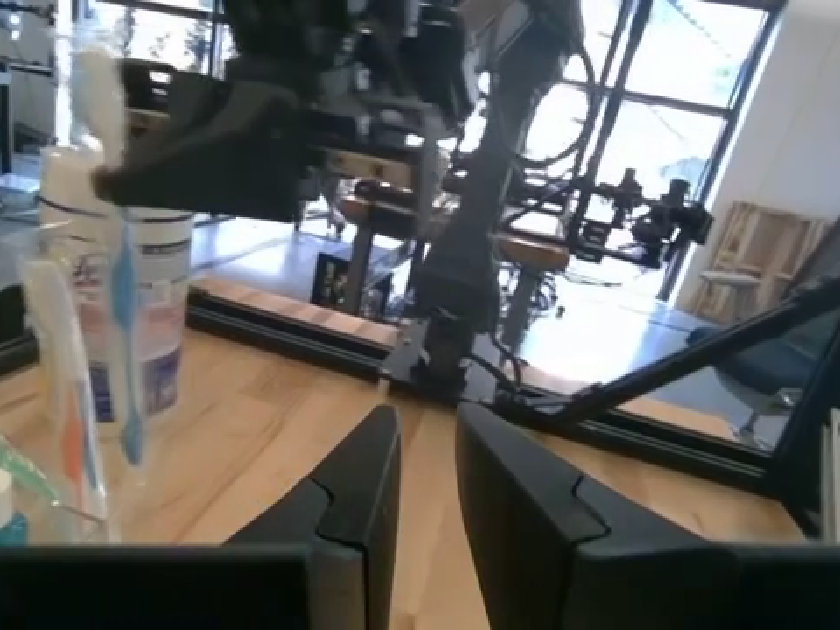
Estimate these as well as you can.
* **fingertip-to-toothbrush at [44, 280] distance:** 20.4 cm
